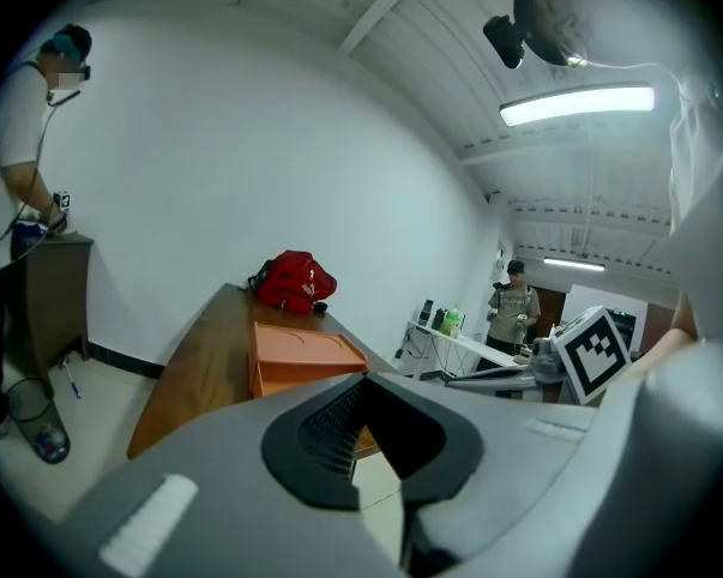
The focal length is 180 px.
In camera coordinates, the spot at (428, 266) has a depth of 1.7 m.
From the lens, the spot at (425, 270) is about 1.7 m away.
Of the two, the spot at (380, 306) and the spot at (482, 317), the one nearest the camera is the spot at (380, 306).
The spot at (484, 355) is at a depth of 1.1 m.
